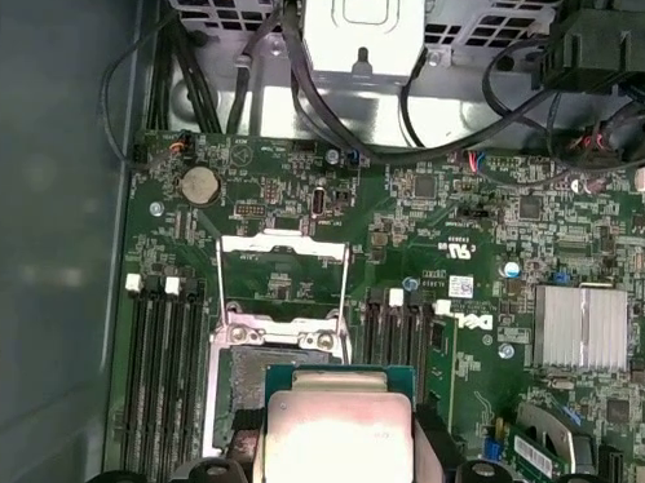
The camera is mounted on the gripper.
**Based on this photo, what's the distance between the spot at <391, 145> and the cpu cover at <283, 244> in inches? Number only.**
3.4

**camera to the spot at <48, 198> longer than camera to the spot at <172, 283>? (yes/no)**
no

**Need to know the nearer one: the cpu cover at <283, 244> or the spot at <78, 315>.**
spot at <78, 315>

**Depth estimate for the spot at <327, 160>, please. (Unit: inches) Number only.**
11.1

